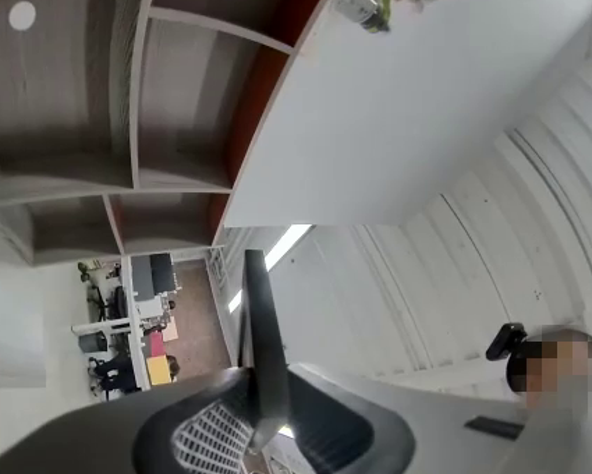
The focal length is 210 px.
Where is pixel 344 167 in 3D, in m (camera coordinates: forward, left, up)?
(0.796, -0.186, 0.260)

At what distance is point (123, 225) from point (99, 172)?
23.6 cm

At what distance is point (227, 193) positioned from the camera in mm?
491

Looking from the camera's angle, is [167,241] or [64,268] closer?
[167,241]

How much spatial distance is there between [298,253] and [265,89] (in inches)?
99.81

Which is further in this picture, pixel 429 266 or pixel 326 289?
pixel 326 289

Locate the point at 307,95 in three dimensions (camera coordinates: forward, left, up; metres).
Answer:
(0.474, -0.037, 0.341)

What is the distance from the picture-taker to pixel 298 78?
1.394 ft

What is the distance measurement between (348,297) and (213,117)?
212.3 cm

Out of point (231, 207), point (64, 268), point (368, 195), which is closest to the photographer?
point (231, 207)

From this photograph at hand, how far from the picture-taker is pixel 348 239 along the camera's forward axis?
2177mm

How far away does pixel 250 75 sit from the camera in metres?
0.366

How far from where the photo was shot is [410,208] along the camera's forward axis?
1479mm

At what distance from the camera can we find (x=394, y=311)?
1780mm

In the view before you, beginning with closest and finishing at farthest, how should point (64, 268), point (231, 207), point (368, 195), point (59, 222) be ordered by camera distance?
point (59, 222), point (231, 207), point (368, 195), point (64, 268)

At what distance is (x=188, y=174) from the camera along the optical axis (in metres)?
0.412

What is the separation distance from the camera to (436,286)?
1.513 metres

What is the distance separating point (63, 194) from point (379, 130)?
0.865 m

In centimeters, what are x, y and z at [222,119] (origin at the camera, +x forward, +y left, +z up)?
(43.2, 15.6, 27.2)

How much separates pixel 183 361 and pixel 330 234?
4.193m

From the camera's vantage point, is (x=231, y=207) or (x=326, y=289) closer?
(x=231, y=207)

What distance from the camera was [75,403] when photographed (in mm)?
1020

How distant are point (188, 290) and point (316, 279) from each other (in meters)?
3.275
